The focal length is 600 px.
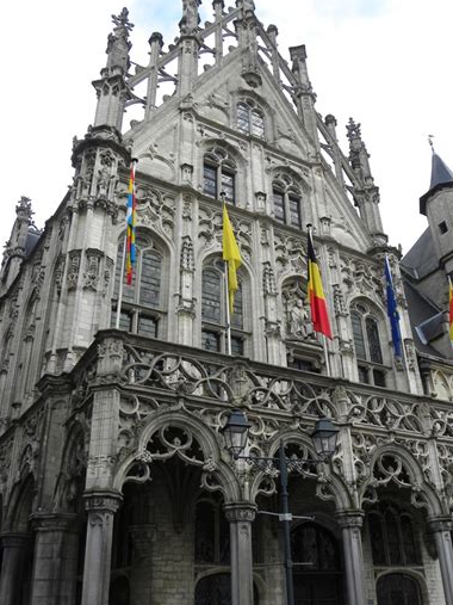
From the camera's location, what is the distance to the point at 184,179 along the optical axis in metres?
20.0

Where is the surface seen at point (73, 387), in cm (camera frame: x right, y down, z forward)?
(-368, 203, 1442)

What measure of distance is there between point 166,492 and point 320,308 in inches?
256

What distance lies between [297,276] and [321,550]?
8.86 meters

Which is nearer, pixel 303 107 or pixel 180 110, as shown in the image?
pixel 180 110

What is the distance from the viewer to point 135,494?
15597 mm

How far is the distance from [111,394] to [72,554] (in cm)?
409

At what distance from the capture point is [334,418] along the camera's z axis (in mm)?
15390

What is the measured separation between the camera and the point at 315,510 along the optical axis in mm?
17968

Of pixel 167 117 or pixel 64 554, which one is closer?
pixel 64 554

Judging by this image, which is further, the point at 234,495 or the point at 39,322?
the point at 39,322

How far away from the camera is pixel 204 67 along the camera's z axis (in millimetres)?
24486

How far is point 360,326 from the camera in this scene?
22043 millimetres

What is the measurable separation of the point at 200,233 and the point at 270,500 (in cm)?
854

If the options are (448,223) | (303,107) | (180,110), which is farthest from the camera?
(448,223)

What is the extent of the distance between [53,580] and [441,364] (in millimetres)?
16452

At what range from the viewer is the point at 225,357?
1409cm

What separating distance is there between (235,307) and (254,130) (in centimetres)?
871

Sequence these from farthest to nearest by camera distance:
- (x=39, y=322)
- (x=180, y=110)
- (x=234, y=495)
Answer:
(x=180, y=110) > (x=39, y=322) > (x=234, y=495)

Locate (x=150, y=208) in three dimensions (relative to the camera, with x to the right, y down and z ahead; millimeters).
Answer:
(-2400, -2993, 18883)

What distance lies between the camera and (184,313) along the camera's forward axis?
17.3 metres

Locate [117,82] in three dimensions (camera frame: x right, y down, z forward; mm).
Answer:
(-3712, -7470, 20175)

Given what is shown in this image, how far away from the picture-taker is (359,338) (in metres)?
21.7
